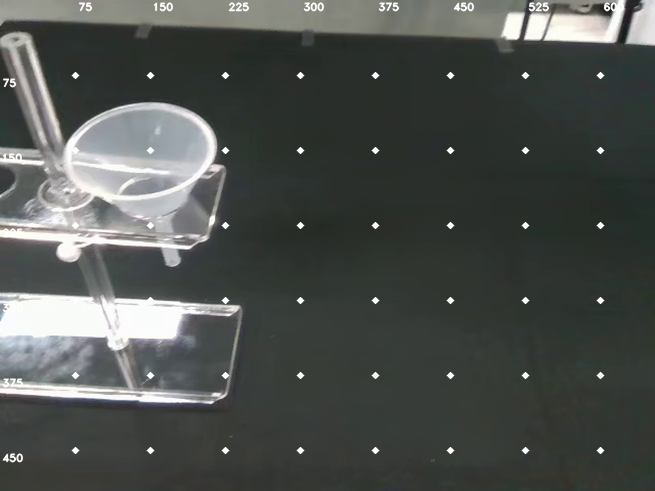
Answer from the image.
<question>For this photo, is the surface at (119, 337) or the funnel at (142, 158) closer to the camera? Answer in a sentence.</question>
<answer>In this photo, of the surface at (119, 337) and the funnel at (142, 158), the one closer to the camera is the funnel at (142, 158).</answer>
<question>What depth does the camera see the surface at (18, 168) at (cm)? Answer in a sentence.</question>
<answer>The surface at (18, 168) lies at roughly 42.8cm from the camera.</answer>
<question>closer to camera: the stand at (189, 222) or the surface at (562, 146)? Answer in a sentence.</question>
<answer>For the stand at (189, 222) versus the surface at (562, 146), closer to the camera is the stand at (189, 222).</answer>
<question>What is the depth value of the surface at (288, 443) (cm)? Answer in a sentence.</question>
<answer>The range from the camera to the surface at (288, 443) is 49.0cm.</answer>
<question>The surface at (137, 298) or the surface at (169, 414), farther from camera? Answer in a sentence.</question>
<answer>When the surface at (137, 298) and the surface at (169, 414) are compared by camera distance, the farther is the surface at (137, 298).</answer>
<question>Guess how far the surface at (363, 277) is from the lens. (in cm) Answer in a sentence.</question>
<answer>The surface at (363, 277) sits 61.6cm from the camera.</answer>
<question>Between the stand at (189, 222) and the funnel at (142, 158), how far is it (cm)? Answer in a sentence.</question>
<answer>The distance from the funnel at (142, 158) to the stand at (189, 222) is 6.1cm.</answer>
